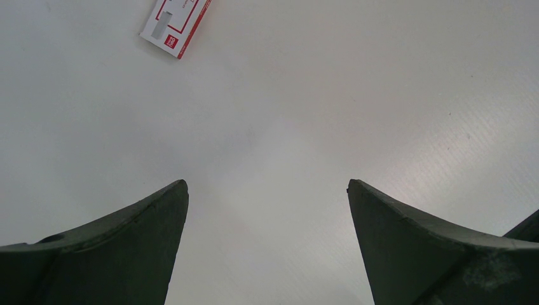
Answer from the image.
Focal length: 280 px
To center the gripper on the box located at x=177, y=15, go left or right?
left

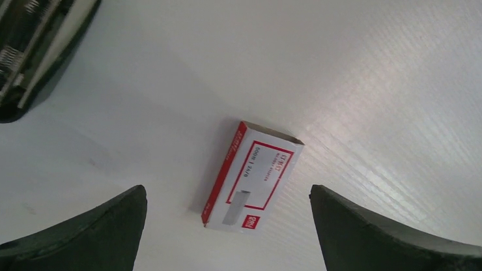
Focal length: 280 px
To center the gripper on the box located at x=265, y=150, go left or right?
right

